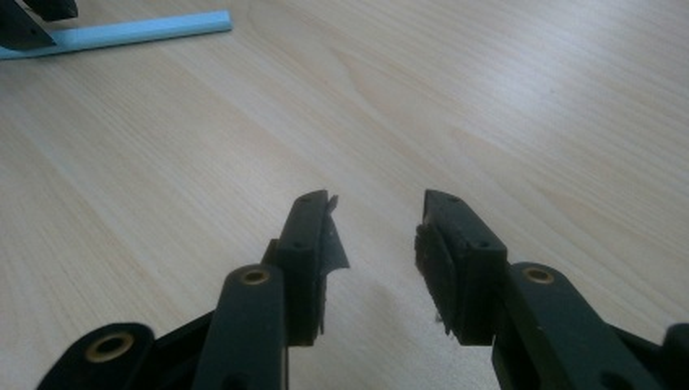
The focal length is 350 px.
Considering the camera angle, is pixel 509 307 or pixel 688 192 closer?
pixel 509 307

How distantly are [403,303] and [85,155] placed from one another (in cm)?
16.4

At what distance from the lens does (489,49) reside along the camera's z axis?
0.218m

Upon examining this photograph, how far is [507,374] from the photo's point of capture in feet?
0.217

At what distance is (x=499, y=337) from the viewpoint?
0.233 ft

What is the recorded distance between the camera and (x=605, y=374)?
1.88 inches

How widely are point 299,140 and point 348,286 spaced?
0.077 m

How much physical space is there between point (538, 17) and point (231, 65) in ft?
0.665

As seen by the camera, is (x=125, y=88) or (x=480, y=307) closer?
(x=480, y=307)

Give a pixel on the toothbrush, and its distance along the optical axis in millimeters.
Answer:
(122, 33), 203 millimeters

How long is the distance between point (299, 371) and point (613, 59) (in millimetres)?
252

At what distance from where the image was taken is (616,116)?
195 mm

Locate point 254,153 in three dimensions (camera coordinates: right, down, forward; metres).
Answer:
(-0.044, -0.020, 0.174)

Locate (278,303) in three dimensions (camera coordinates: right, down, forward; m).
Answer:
(-0.011, 0.019, 0.061)

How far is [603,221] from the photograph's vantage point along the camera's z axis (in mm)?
162

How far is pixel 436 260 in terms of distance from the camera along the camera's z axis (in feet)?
0.282

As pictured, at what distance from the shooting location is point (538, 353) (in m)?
0.055

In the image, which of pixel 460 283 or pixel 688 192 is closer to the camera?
pixel 460 283
